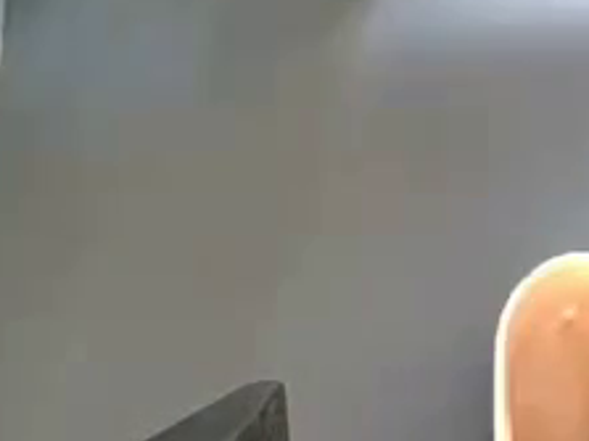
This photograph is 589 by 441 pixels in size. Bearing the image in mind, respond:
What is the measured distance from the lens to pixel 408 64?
1.019 ft

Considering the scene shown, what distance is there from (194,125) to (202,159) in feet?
0.043

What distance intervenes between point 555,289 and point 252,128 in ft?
0.460

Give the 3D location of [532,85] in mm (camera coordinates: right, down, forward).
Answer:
(85, -48, 300)

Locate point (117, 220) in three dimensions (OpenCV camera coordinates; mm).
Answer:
(-58, 1, 315)

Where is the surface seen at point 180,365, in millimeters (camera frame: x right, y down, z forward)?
(-36, 49, 297)

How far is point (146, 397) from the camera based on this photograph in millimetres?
296

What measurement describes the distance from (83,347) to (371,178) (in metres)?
0.112

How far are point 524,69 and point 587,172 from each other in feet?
0.145

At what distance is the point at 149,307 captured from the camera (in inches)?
11.99

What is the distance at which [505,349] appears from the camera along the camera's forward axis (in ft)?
0.643

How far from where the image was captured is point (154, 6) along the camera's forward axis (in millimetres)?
334

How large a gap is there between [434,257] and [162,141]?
0.341ft

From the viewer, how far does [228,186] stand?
12.23 inches

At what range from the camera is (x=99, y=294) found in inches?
12.16

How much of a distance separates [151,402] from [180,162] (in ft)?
0.273

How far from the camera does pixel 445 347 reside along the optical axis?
0.282 meters

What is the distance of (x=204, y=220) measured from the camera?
30.9cm
